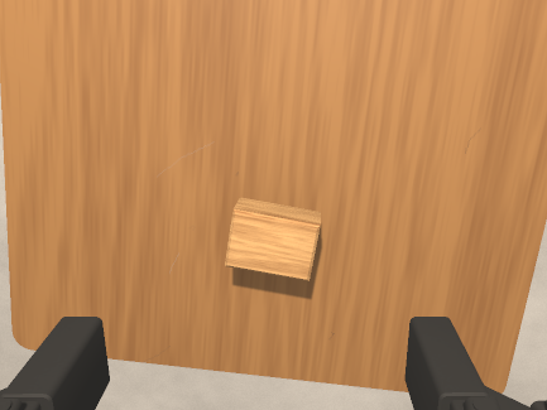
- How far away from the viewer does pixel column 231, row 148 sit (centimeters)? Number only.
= 25.7
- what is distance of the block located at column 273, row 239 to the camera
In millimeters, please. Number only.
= 243
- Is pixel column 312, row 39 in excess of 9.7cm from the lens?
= Yep.
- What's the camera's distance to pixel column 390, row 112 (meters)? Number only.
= 0.245
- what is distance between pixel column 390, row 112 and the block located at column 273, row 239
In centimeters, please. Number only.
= 8.3
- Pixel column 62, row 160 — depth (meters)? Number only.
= 0.267
